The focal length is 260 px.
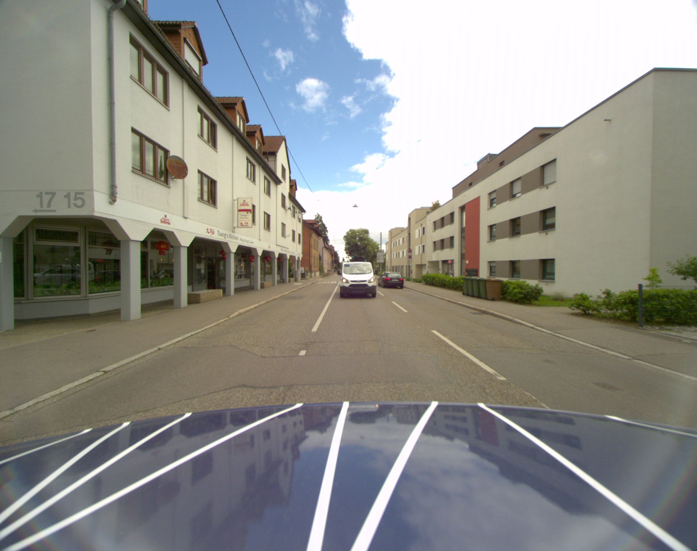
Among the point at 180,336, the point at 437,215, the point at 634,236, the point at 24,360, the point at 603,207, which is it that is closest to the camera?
the point at 24,360

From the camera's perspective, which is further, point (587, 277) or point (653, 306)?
point (587, 277)

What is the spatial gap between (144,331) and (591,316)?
14004 mm

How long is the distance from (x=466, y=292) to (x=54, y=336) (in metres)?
16.5

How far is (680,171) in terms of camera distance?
1040 centimetres

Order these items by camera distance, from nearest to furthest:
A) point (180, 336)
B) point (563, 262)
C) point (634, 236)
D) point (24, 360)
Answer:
point (24, 360) → point (180, 336) → point (634, 236) → point (563, 262)

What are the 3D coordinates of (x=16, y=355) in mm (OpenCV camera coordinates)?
(-6721, 1613, 5291)

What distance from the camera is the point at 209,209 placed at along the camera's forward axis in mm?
12020

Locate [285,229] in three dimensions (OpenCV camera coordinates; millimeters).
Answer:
(-6291, -4533, 25895)

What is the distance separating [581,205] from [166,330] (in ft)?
61.9

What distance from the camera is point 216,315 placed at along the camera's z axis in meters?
9.63

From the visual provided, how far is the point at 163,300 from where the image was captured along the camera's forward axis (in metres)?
12.5

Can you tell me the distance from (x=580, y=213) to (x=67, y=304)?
22.2m

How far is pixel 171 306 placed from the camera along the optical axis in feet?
38.8

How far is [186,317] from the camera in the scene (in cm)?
916

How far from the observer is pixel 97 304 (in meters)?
9.29

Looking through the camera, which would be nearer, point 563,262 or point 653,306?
point 653,306

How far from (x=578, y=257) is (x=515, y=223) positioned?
20.6 ft

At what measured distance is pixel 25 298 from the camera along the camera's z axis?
26.6 feet

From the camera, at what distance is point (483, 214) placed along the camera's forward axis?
913 inches

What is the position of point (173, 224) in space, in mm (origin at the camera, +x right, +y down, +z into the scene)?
(-6489, -1898, 9639)

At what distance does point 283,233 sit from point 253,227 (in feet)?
25.9

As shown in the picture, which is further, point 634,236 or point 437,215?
point 437,215
